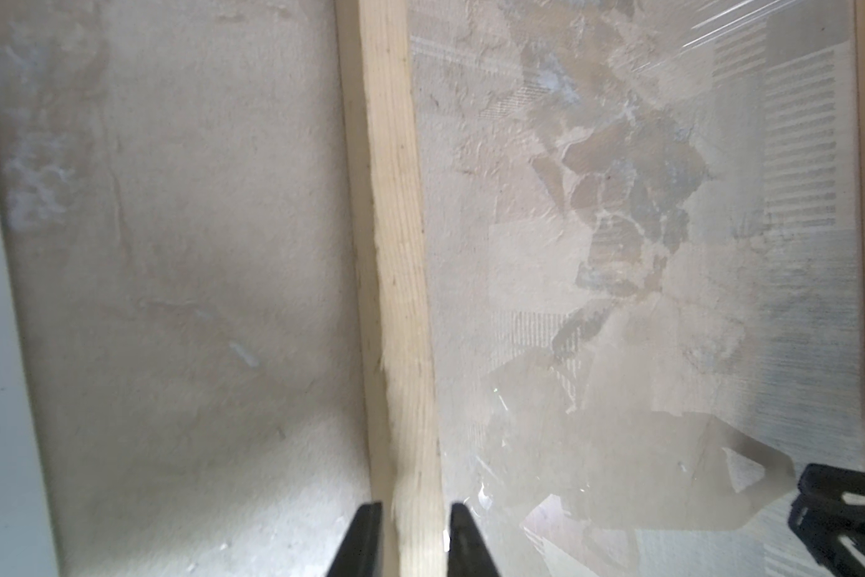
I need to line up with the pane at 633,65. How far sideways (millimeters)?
right: 94mm
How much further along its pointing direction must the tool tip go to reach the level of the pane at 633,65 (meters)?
0.132m
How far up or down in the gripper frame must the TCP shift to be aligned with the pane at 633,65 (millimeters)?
up: 88mm
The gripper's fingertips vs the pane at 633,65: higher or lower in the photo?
lower
